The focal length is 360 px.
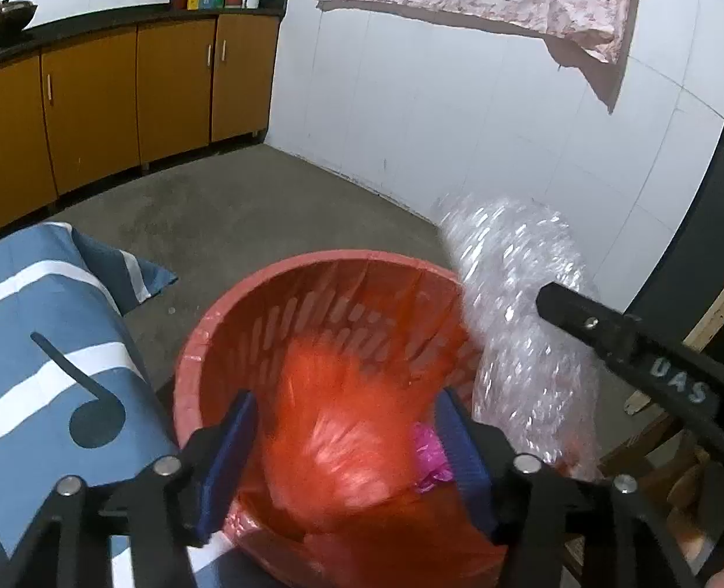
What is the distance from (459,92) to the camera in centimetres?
112.4

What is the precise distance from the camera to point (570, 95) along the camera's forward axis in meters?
0.883

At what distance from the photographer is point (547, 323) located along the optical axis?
155 millimetres

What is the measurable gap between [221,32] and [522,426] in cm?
180.3

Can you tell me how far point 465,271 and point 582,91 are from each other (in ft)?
3.715

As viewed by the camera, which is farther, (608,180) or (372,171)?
(372,171)

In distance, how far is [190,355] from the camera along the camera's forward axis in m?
0.197

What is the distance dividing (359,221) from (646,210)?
1.072 meters

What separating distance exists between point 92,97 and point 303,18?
1.026 metres

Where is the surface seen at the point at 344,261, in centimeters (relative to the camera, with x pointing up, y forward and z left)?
(2.8, 31.1, 1.5)

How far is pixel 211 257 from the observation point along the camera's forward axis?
1062 millimetres

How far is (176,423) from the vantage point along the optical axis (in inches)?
6.39

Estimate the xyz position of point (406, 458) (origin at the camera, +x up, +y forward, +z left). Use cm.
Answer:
(-15.6, 31.4, -4.3)

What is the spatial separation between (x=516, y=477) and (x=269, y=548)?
0.386ft

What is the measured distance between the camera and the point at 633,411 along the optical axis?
0.855 metres

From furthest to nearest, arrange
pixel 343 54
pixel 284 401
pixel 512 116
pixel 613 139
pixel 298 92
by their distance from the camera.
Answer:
pixel 298 92, pixel 343 54, pixel 512 116, pixel 613 139, pixel 284 401

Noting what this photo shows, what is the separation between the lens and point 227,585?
10.8 cm

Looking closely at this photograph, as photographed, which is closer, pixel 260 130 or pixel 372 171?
pixel 372 171

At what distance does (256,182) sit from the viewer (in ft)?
4.914

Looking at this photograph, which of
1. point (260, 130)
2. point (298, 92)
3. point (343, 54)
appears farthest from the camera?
point (260, 130)

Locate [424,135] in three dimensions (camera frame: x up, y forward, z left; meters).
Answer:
(0.625, 1.300, -0.247)

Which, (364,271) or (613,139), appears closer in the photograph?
(364,271)

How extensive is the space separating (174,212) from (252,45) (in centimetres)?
95.2
